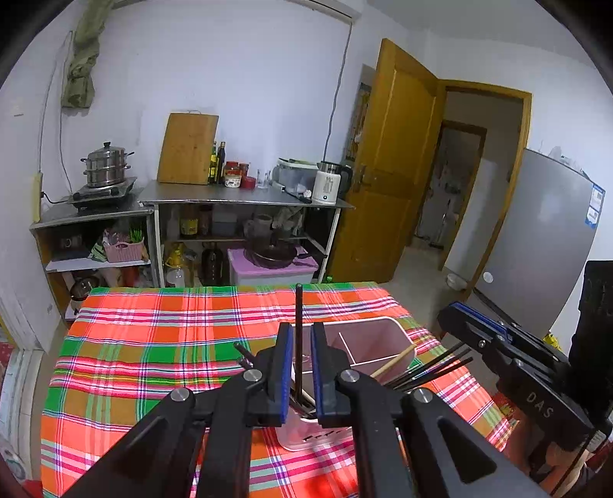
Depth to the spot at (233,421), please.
About 5.3 cm.
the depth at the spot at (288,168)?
About 142.5 cm.
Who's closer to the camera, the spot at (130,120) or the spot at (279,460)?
The spot at (279,460).
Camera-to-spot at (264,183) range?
About 155.2 cm.
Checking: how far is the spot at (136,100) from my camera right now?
About 92.8 cm.
